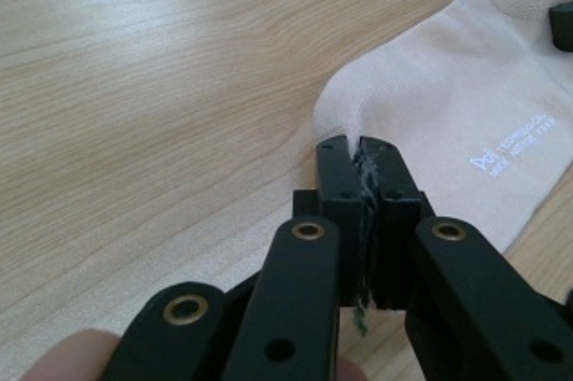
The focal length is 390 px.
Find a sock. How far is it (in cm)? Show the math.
Location: (488, 105)
Edges: (413, 27), (563, 171)
Apparent span = sqrt((563 - 413)**2 + (171 - 27)**2) = 208 px
Physical span ~ 8.3 cm
Depth = focal length * physical span / apparent span = 390 * 8.3 / 208 = 15.6 cm
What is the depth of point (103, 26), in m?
0.155
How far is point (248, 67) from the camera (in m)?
0.154
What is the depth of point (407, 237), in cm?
7.9
